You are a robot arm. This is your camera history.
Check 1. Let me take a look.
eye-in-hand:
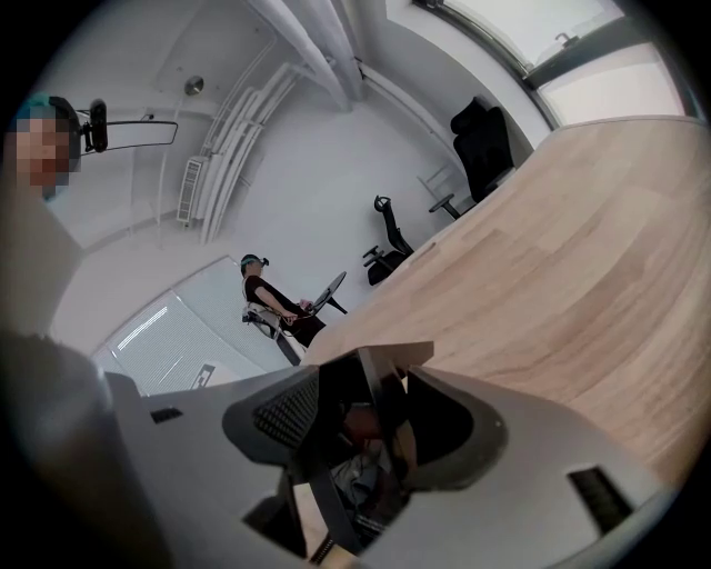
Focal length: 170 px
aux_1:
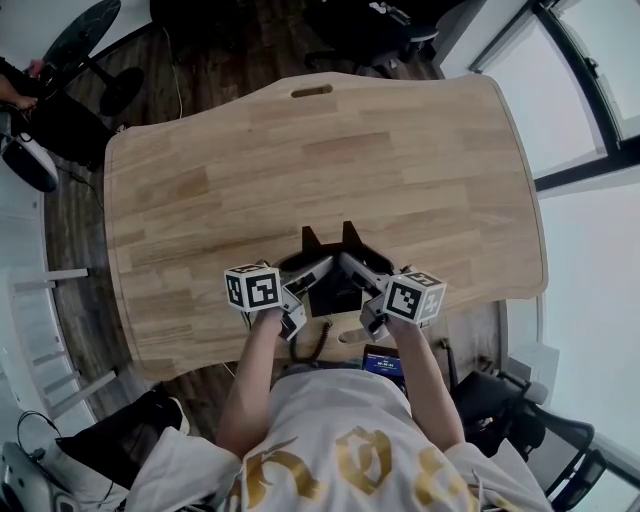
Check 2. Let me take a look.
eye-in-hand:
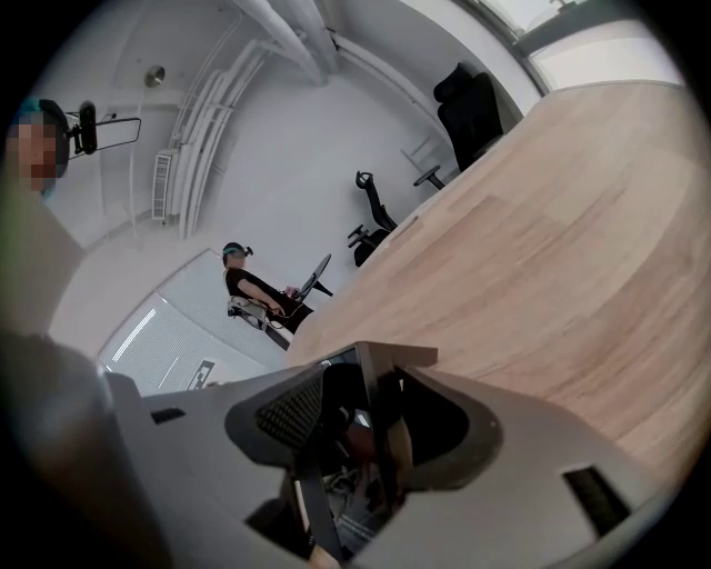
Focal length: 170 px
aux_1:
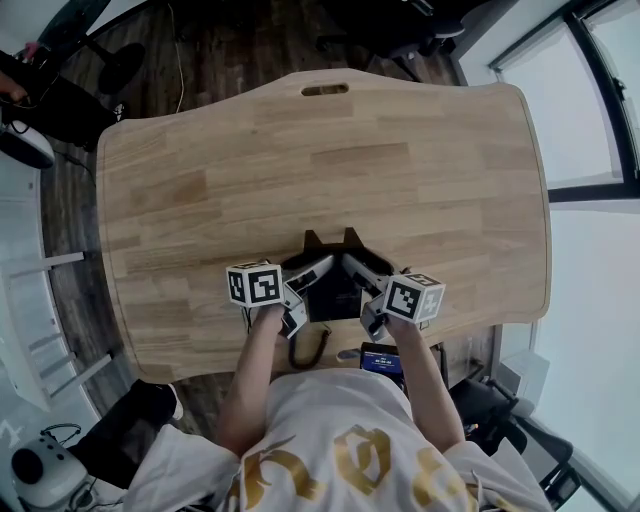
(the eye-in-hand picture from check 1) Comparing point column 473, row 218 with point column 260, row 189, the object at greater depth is point column 260, row 189.
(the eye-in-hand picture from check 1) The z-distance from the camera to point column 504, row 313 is 0.18 m.
